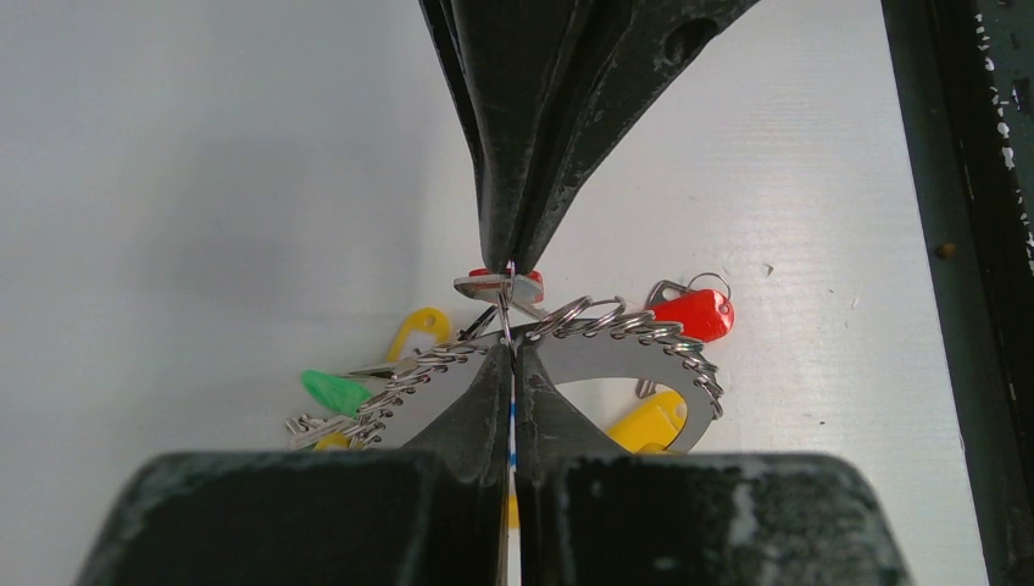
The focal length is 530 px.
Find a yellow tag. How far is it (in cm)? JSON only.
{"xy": [424, 326], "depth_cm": 23.7}
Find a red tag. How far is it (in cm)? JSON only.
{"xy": [705, 311], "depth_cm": 22.6}
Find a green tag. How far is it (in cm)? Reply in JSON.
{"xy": [339, 393], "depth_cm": 22.7}
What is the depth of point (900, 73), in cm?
26.4
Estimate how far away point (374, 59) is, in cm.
27.6
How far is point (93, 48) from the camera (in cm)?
29.1
